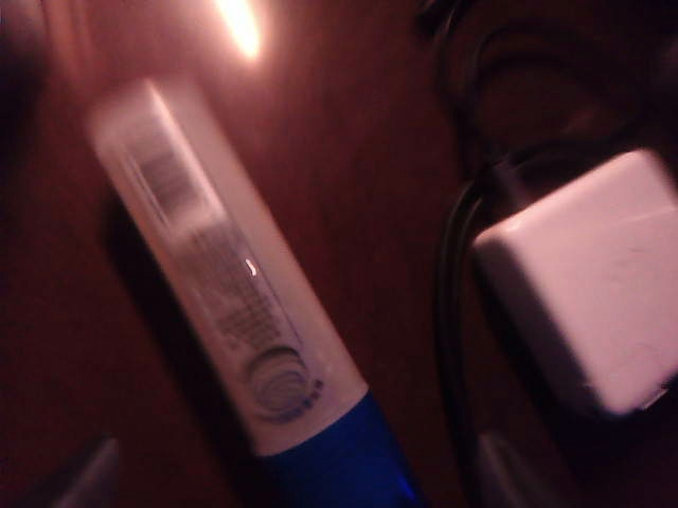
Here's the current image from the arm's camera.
How much left-right adjustment before the fingers are lined up with the white charger located at (583, 275)?
A. right by 0.09 m
B. left by 0.09 m
A
0.1 m forward along the gripper axis — would that still leave it short of the glue located at (224, 287)?
A. No
B. Yes
A
What forward advance puts the fingertips level with the white charger located at (583, 275)?
A. 0.04 m
B. 0.17 m
C. 0.08 m
D. 0.33 m
C
to point at the blue cap located at (339, 456) how must the gripper move in left right and up down
A. right by 0.01 m; up by 0.04 m
B. right by 0.01 m; down by 0.04 m
B
What is the remaining forward travel for the fingers to reach the blue cap located at (339, 456)?
A. 0.02 m
B. 0.05 m
A
